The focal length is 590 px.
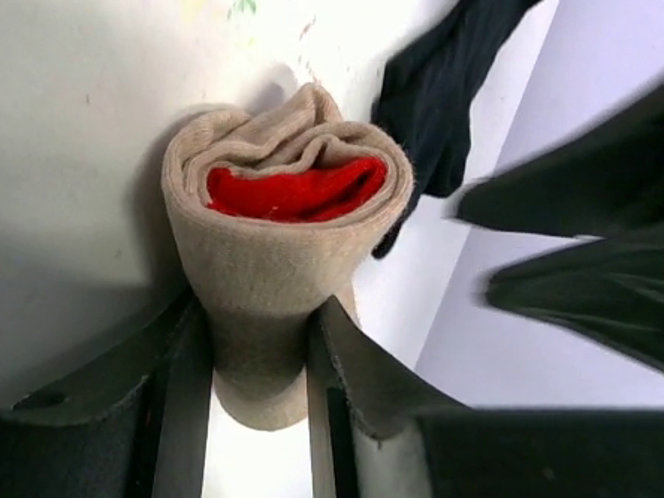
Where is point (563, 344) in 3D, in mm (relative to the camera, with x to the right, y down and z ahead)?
(230, 95, 610)

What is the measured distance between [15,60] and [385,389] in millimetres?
69

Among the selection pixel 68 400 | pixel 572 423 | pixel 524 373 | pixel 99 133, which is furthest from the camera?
pixel 524 373

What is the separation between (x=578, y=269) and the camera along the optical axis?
0.558 ft

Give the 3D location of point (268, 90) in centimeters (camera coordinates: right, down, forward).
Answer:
(-1.6, -4.0, 14.5)

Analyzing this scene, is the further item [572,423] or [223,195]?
[223,195]

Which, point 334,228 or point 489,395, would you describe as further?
point 489,395

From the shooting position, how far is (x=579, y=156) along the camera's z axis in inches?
7.59

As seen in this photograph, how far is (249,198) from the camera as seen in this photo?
0.11 m

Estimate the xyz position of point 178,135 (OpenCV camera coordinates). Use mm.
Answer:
(-30, -22, 112)

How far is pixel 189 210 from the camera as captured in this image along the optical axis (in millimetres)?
102

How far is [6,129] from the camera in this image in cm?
8.0

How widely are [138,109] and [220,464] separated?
0.15 m

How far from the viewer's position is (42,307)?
101mm

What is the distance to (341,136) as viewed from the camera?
0.13m

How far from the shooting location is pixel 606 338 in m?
0.19

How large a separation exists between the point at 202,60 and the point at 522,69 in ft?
1.58

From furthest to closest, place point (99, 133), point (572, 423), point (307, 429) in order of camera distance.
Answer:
point (307, 429)
point (99, 133)
point (572, 423)

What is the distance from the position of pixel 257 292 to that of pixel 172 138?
0.119 ft

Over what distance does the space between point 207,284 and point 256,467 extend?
168 millimetres

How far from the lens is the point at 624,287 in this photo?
0.578ft

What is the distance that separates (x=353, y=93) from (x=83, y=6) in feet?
0.40
